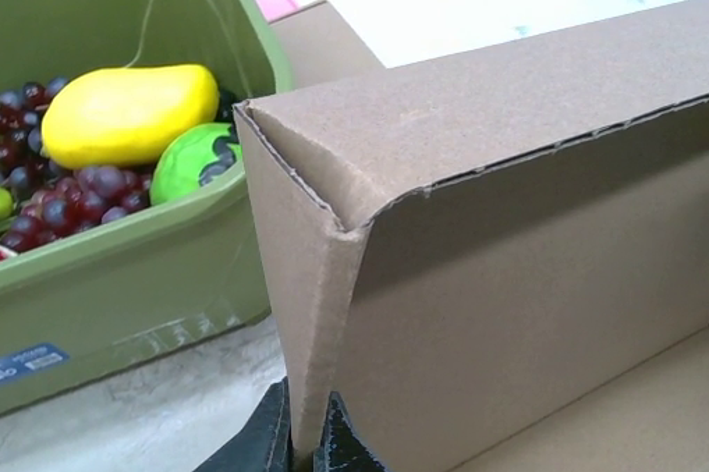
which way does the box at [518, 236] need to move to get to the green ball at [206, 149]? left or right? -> left
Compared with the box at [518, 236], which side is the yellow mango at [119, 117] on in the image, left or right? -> left
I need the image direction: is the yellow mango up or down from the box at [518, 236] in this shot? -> up
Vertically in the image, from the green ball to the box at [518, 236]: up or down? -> down
